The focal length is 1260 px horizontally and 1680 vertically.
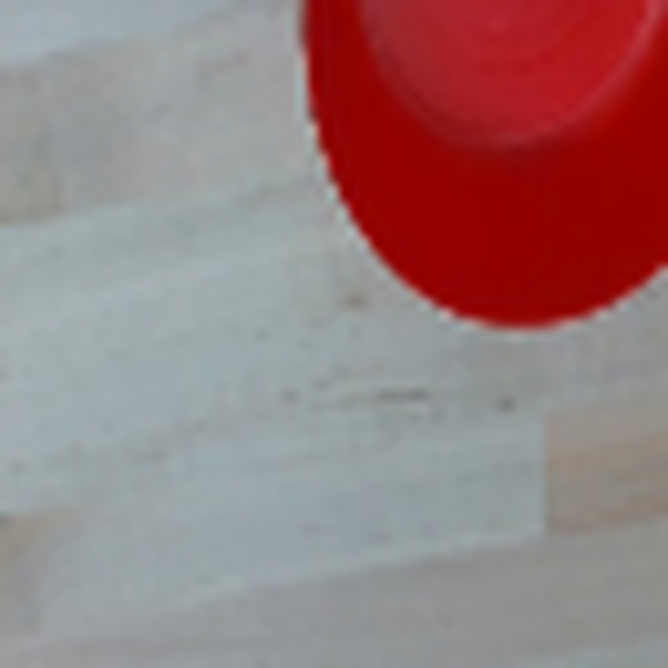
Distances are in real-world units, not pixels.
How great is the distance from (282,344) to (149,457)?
0.045m

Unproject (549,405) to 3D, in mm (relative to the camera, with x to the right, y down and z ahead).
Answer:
(59, 15, 351)

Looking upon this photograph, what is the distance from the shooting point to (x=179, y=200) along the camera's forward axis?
0.318m

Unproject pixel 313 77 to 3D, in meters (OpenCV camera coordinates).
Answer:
(-0.004, -0.041, 0.268)

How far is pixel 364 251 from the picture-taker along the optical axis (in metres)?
0.327

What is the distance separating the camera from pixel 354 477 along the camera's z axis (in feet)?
1.165

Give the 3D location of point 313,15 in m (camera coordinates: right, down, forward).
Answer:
(-0.004, -0.051, 0.268)

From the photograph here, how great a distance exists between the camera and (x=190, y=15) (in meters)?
0.299

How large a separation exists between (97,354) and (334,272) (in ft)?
0.213

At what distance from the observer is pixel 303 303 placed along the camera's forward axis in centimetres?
33.2

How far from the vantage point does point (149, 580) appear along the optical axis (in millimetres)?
365

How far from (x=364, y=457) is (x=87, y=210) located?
9.3cm

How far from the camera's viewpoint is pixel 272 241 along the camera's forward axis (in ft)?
1.064

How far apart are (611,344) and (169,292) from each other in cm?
11.8

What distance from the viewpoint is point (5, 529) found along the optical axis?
0.354 meters

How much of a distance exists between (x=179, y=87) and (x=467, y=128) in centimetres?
7.1

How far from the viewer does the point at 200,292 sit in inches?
12.93

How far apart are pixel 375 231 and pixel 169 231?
0.063 meters
